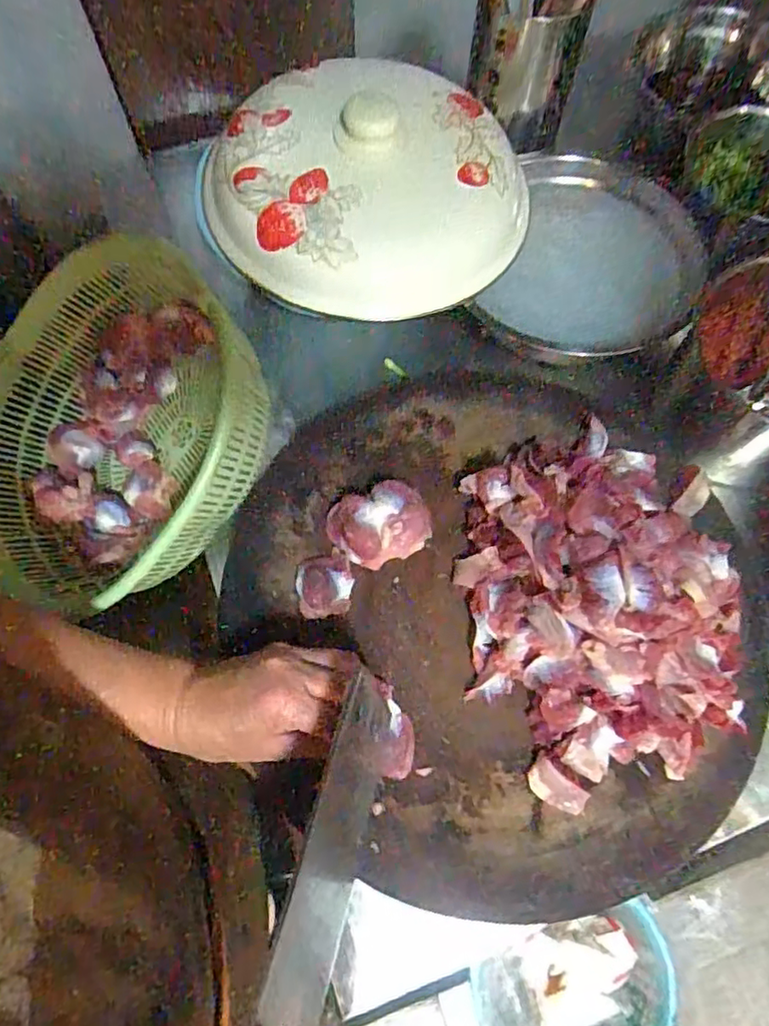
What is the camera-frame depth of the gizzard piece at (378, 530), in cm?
44.9
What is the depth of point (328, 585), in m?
0.44
